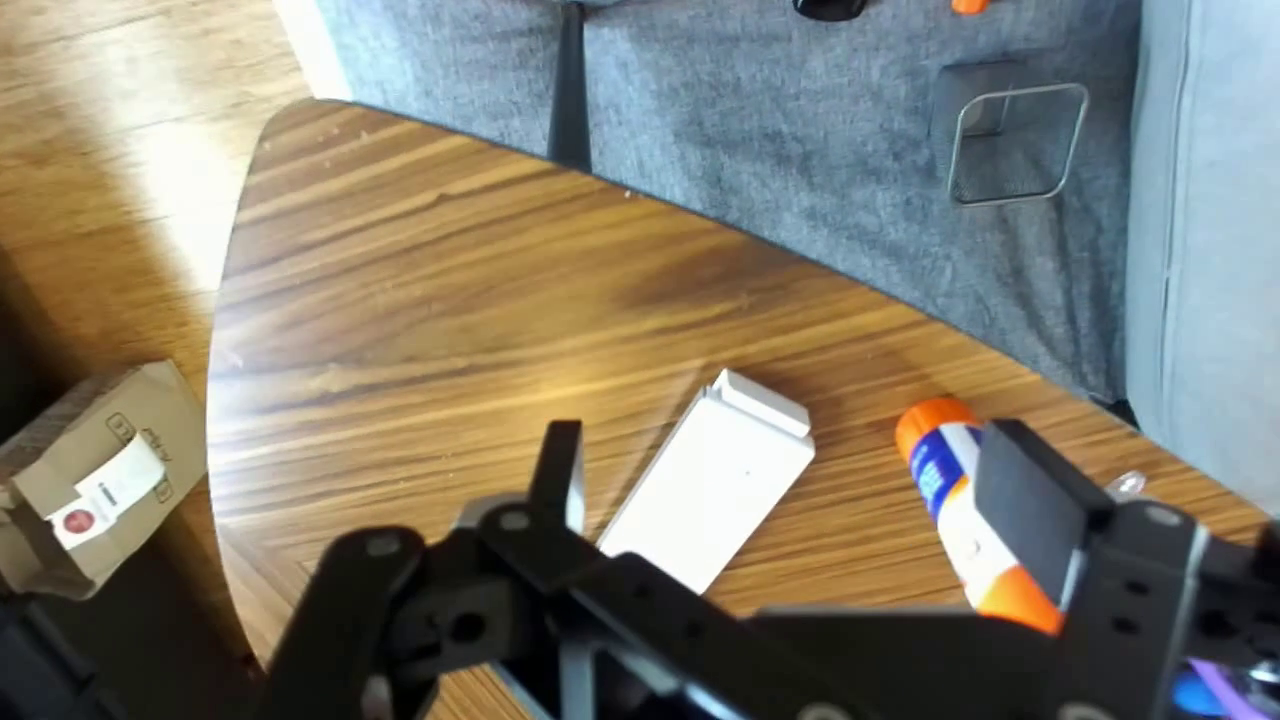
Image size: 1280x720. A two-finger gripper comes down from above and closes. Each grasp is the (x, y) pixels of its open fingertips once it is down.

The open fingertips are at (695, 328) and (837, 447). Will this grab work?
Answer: No

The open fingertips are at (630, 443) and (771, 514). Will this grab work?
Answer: Yes

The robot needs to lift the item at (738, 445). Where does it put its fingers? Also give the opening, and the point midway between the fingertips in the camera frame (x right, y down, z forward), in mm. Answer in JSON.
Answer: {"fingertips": [[629, 431], [789, 504]], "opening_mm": 67, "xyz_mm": [24, 38, 264]}

